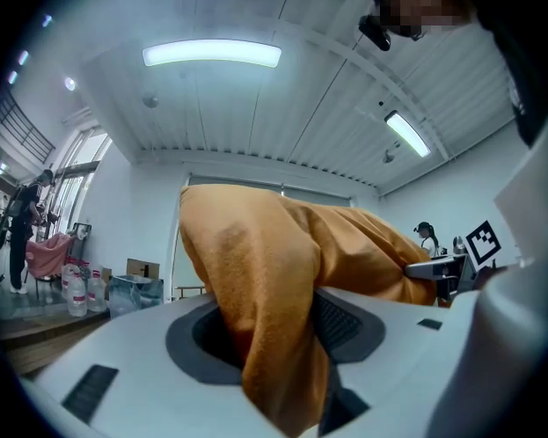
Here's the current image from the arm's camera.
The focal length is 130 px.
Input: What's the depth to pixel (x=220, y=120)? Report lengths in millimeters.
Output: 1525mm.
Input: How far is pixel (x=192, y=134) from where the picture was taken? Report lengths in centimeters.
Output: 167.4cm.
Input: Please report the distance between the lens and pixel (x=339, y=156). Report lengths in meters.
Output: 2.164m.
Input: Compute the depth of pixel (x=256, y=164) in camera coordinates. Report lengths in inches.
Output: 87.2in.
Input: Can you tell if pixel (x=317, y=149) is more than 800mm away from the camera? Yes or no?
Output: Yes.
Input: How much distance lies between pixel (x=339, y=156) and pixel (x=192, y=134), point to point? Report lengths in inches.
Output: 99.4in.
